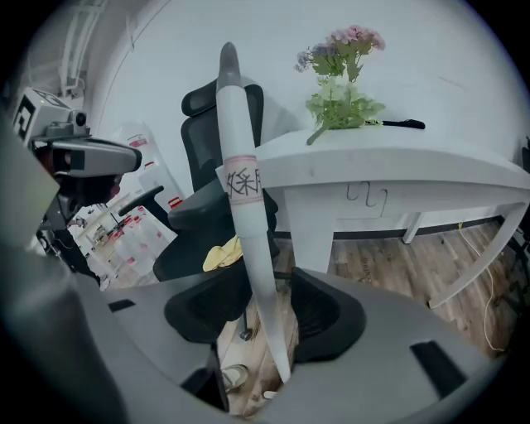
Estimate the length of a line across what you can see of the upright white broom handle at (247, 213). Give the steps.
Actual size ≈ 2.1 cm
Edges: (233, 216), (265, 211)
Size in pixels = √((265 − 233)² + (216 − 211)²) = 32 px
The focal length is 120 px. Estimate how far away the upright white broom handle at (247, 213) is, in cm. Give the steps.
Depth = focal length × actual size ÷ size in pixels = 120 × 2.1 ÷ 32 = 7.9 cm
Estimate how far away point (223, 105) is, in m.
0.067
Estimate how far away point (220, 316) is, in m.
0.065
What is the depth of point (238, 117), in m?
0.068
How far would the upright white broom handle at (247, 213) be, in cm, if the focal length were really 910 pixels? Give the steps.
Depth = focal length × actual size ÷ size in pixels = 910 × 2.1 ÷ 32 = 59.7 cm
